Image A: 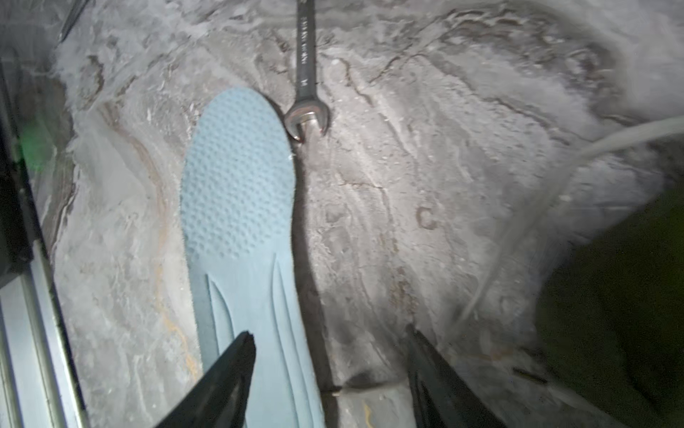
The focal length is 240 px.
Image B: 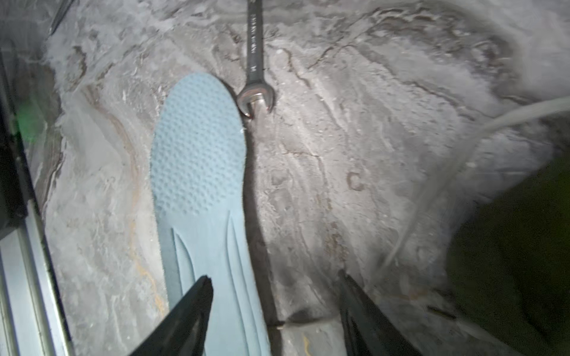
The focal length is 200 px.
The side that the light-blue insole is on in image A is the left.
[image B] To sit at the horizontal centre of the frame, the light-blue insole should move right.
